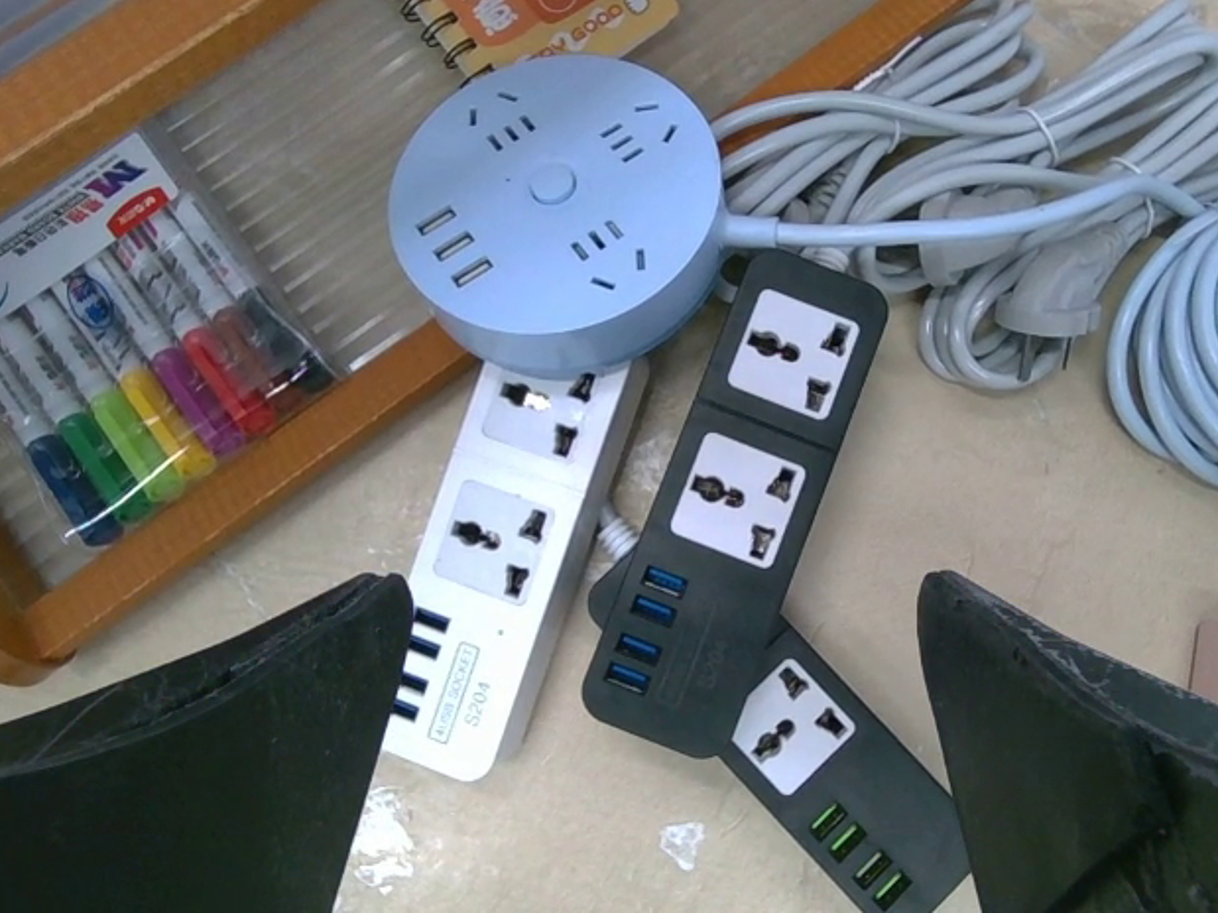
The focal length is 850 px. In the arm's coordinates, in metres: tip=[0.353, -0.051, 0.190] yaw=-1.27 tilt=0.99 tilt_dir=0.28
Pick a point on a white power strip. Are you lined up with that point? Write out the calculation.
White power strip: pixel (518, 540)
Going straight down, the gripper lands at: (665, 588)
Offset right in the image ≈ -0.049 m
Offset up in the image ≈ 0.015 m
Image right, in the arm's axes = (cos(yaw), sin(yaw)) = (cos(-1.27), sin(-1.27)) = (0.296, -0.955)
Image up, in the arm's axes = (-sin(yaw), cos(yaw)) = (0.955, 0.296)
Move = offset right × image right + offset up × image up = -0.049 × (0.296, -0.955) + 0.015 × (0.955, 0.296) = (0.000, 0.051) m
Goal = tip + move = (0.353, -0.051) + (0.000, 0.051) = (0.353, 0.000) m
Distance to move = √(0.000² + 0.051²) = 0.051 m
Lined up (within 0.02 m)? 0.051 ≥ 0.02, so no
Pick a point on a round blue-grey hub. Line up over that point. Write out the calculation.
Round blue-grey hub: pixel (555, 205)
Going straight down, the gripper lands at: (665, 588)
Offset right in the image ≈ -0.035 m
Offset up in the image ≈ 0.119 m
Image right, in the arm's axes = (cos(yaw), sin(yaw)) = (cos(-1.27), sin(-1.27)) = (0.296, -0.955)
Image up, in the arm's axes = (-sin(yaw), cos(yaw)) = (0.955, 0.296)
Move = offset right × image right + offset up × image up = -0.035 × (0.296, -0.955) + 0.119 × (0.955, 0.296) = (0.103, 0.069) m
Goal = tip + move = (0.353, -0.051) + (0.103, 0.069) = (0.456, 0.018) m
Distance to move = √(0.103² + 0.069²) = 0.124 m
Lined up before moving (within 0.02 m)? 0.124 ≥ 0.02, so no
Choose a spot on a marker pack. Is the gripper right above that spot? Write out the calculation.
Marker pack: pixel (113, 304)
Going straight down, the gripper lands at: (665, 588)
Offset right in the image ≈ -0.192 m
Offset up in the image ≈ 0.095 m
Image right, in the arm's axes = (cos(yaw), sin(yaw)) = (cos(-1.27), sin(-1.27)) = (0.296, -0.955)
Image up, in the arm's axes = (-sin(yaw), cos(yaw)) = (0.955, 0.296)
Move = offset right × image right + offset up × image up = -0.192 × (0.296, -0.955) + 0.095 × (0.955, 0.296) = (0.034, 0.211) m
Goal = tip + move = (0.353, -0.051) + (0.034, 0.211) = (0.387, 0.160) m
Distance to move = √(0.034² + 0.211²) = 0.214 m
Lined up (within 0.02 m)? 0.214 ≥ 0.02, so no
